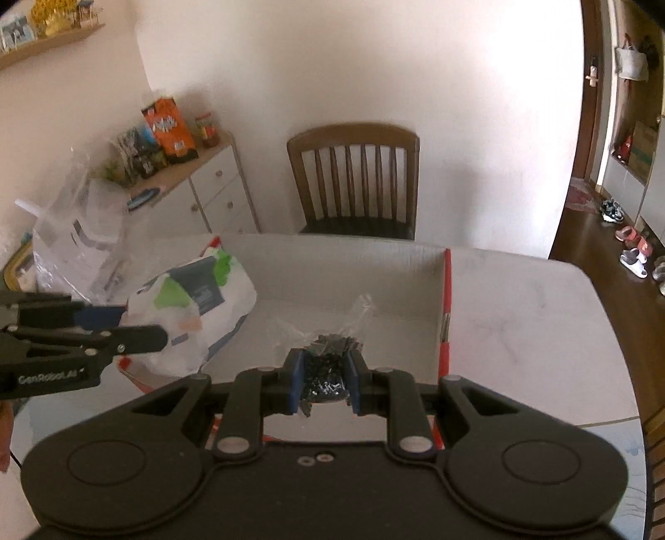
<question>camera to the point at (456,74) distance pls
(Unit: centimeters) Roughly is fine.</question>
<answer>~74 cm.</answer>
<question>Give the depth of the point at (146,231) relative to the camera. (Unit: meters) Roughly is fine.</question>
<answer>~0.59 m.</answer>
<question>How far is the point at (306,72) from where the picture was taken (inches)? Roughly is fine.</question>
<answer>~34 in.</answer>
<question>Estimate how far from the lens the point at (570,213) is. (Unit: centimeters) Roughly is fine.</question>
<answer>~173 cm.</answer>
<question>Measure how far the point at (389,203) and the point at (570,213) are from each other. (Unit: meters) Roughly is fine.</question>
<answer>~1.73 m.</answer>
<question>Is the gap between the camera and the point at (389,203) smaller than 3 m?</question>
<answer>Yes.</answer>
